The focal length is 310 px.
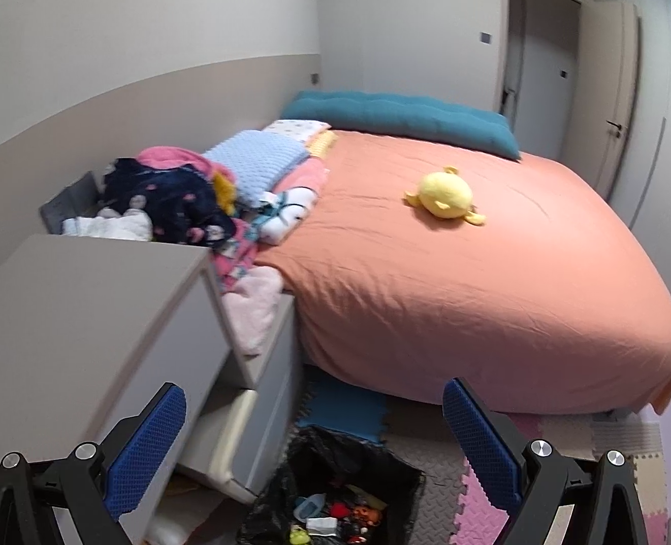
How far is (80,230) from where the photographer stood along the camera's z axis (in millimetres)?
496

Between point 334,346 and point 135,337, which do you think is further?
point 334,346

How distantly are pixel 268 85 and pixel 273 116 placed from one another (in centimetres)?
19.4

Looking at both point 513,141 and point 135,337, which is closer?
point 135,337

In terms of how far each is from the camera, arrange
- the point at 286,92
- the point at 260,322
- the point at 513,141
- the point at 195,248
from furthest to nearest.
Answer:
the point at 286,92 → the point at 513,141 → the point at 260,322 → the point at 195,248

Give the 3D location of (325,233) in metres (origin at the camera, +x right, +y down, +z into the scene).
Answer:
(-0.027, -0.107, 0.842)

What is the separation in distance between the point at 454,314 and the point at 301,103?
61.58 inches

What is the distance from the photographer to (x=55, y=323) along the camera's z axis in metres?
0.245

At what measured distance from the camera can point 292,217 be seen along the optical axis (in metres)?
0.831

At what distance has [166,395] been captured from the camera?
0.091 metres

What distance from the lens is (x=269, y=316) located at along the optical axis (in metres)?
0.649

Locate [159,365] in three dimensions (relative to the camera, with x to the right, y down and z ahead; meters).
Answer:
(-0.178, 0.092, 0.270)

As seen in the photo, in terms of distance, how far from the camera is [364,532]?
59.3 centimetres

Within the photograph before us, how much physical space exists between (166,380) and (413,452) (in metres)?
0.794

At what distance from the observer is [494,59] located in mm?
1957

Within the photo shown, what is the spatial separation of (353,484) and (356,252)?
0.618 m

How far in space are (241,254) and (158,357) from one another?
0.434 meters

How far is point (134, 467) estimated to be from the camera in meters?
0.061

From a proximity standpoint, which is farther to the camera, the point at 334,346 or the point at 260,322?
the point at 334,346

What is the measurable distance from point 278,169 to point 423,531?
1.127 m

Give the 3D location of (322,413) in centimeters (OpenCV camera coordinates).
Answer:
(-3.7, 44.4, 91.2)

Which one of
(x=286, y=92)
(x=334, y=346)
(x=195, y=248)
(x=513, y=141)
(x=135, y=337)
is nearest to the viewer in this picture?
(x=135, y=337)

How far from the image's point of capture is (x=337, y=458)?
2.127 ft
